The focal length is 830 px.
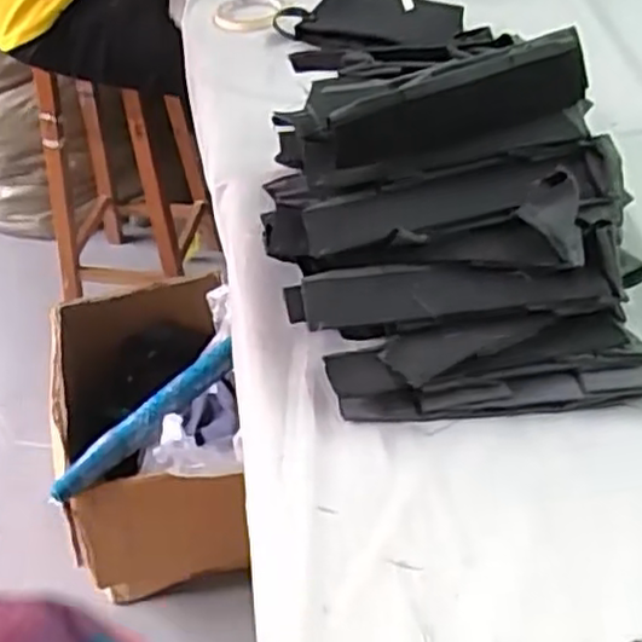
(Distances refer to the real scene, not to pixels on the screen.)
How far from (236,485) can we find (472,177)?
0.625 meters

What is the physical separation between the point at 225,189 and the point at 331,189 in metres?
0.198

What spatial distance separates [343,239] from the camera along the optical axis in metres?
0.550

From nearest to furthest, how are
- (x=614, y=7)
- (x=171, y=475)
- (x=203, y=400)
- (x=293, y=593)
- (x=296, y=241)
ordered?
(x=293, y=593) < (x=296, y=241) < (x=614, y=7) < (x=171, y=475) < (x=203, y=400)

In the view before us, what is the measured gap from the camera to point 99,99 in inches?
64.08

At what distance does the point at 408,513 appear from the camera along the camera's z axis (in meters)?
0.479

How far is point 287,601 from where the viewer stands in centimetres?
45.0

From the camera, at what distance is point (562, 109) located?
23.38 inches

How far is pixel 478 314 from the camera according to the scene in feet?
1.754

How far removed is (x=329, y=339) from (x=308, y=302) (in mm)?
46

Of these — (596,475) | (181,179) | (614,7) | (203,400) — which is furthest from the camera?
(181,179)

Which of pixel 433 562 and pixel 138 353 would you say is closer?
pixel 433 562

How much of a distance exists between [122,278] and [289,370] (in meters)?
1.154

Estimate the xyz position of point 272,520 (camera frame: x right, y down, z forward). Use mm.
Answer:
(-29, 113, 484)

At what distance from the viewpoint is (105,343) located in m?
1.397

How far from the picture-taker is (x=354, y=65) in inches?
26.38

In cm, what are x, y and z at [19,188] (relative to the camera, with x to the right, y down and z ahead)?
(-69.9, -30.7, 184.7)

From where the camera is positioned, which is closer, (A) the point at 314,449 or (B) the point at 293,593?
(B) the point at 293,593

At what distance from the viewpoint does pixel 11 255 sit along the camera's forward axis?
202.8 cm

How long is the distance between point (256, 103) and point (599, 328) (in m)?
0.455

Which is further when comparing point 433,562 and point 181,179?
point 181,179

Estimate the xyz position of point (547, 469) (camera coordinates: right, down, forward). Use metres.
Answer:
(0.128, 0.085, 0.507)

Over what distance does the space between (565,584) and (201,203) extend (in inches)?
56.10
